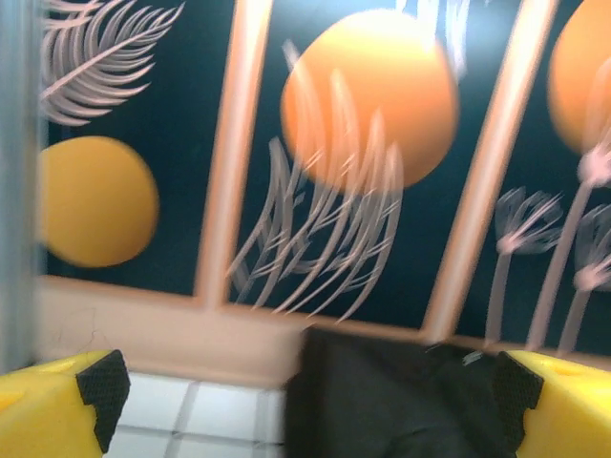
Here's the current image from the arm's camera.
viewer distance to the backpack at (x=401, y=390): 0.41 meters
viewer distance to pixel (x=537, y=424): 0.08 meters
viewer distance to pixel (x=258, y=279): 0.55 meters
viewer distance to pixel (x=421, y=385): 0.44 meters
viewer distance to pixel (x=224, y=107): 0.48 meters
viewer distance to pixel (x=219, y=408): 0.50 meters
